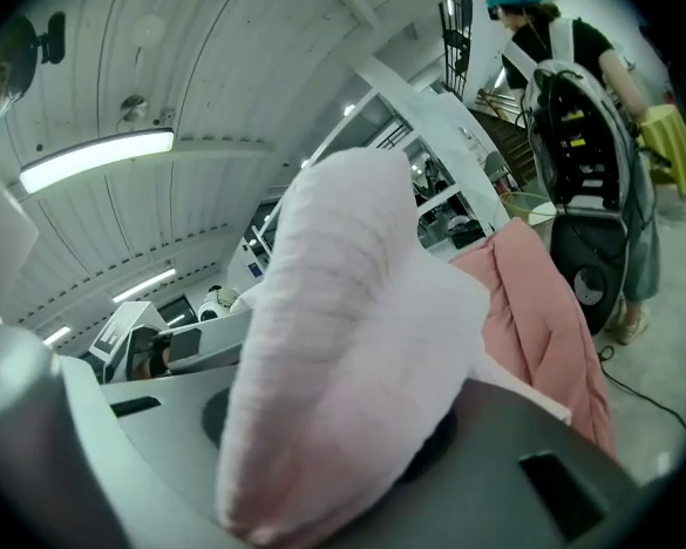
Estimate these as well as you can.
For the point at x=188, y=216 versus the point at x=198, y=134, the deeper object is the point at x=188, y=216.
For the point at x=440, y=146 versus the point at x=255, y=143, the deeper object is the point at x=255, y=143.
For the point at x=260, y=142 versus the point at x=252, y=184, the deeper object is the point at x=252, y=184.
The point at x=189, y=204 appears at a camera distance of 5.9 ft.
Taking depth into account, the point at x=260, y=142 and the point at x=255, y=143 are 0.4 ft apart.
